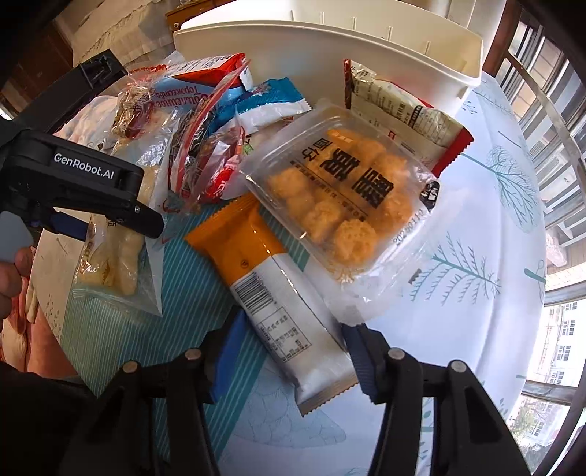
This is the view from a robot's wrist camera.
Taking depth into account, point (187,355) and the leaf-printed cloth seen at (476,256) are 18.8 cm apart.
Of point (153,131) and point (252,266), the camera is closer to point (252,266).
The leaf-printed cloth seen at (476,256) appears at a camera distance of 12.6 cm.
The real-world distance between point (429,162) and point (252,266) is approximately 12.0 cm.
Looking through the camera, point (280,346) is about 10.8 cm away.
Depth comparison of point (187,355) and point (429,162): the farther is point (429,162).
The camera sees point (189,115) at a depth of 12.8 cm.
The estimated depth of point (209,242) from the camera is 13.0 cm.
